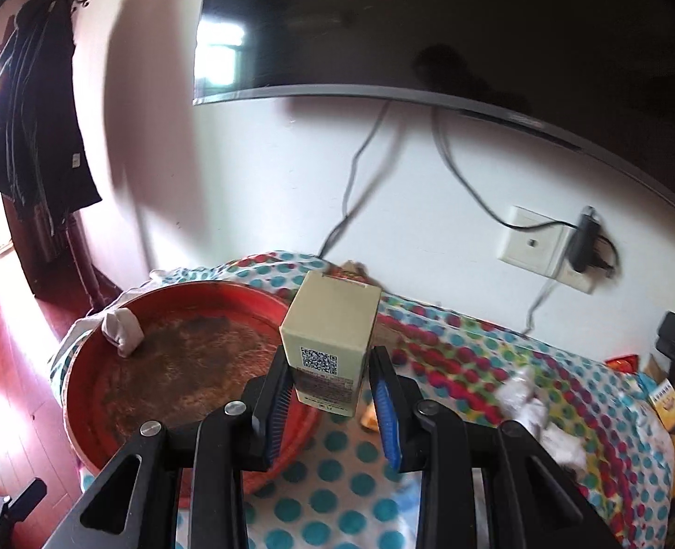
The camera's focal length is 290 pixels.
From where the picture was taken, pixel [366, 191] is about 44 cm away.
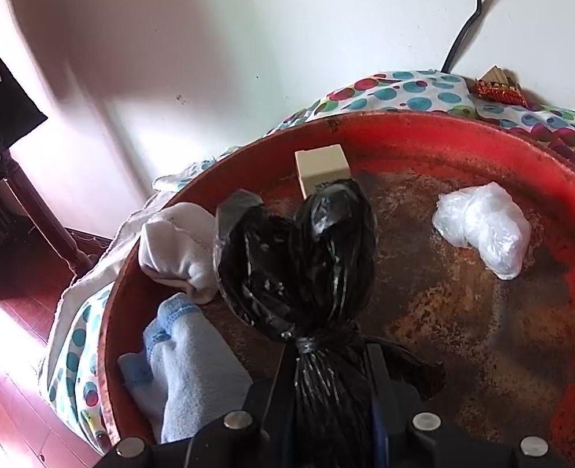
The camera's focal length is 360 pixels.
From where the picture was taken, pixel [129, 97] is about 66 cm away.
